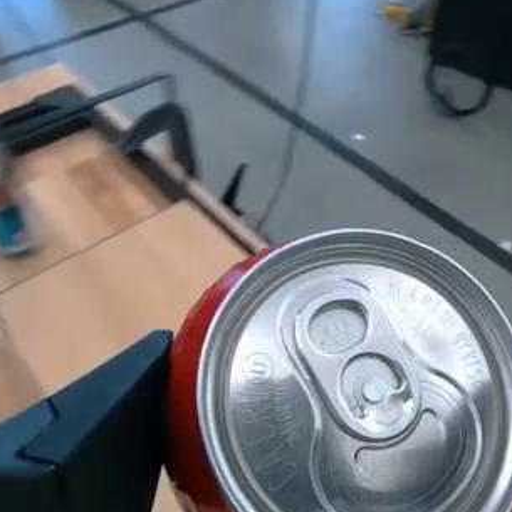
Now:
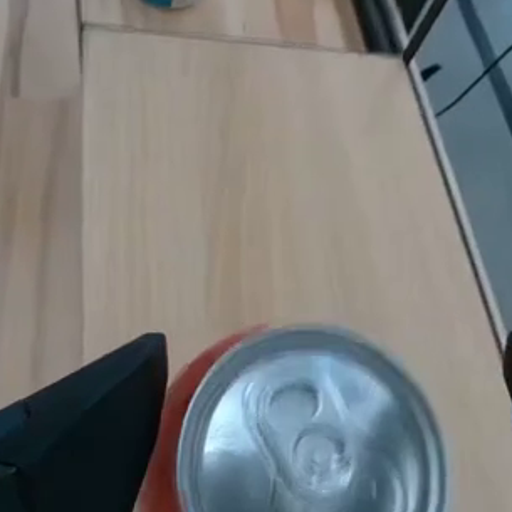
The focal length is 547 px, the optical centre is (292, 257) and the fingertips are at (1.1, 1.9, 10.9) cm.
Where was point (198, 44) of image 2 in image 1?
[63, 265]
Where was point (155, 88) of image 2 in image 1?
[52, 308]
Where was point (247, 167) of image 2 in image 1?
[130, 318]
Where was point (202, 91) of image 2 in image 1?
[80, 293]
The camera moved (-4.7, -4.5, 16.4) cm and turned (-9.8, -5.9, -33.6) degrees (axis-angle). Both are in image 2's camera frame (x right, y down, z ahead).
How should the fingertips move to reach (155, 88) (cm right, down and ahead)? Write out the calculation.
In image 1: (52, 308)
Lens distortion: small
With the camera's turn undone = (52, 308) rotated by (9.8, 5.9, 33.6) degrees = (148, 96)
Parallax in y = 96 - 88 = 8 px, too small to triangulate
Estimated depth ≈ 29.1 cm
Right of the camera ≈ -7.4 cm
Down from the camera ≈ -9.1 cm
From the fingertips = (right, down, depth) - fingertips = (-7.4, -9.1, 29.1) - (1.1, 1.9, 10.9) = (-8.5, -11.0, 18.2) cm
Between the fingers? no
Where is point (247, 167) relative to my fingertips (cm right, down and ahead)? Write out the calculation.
In image 1: (130, 318)
Lens distortion: small
With the camera's turn undone = (130, 318) rotated by (9.8, 5.9, 33.6) degrees = (206, 147)
Parallax in x = 206 - 247 = -41 px
Pixels from centre = 206 - 292 = -86 px
Depth = (focal length × move right - pixels from centre × move ahead) / parallax = (547 × (-4.7) - (-86) × 16.4) / (-41) = (-2570.9 - (-1410.4)) / (-41) = -1160.5 / (-41) = 28.3 cm
Right of the camera = (x - centre x) × depth / focal length = (247 - 292) × 28.3 / 547 = -2.3 cm
Down from the camera = (y - centre y) × depth / focal length = (167 - 257) × 28.3 / 547 = -4.7 cm
From the fingertips = (right, down, depth) - fingertips = (-2.3, -4.7, 28.3) - (1.1, 1.9, 10.9) = (-3.4, -6.6, 17.4) cm
Between the fingers? no
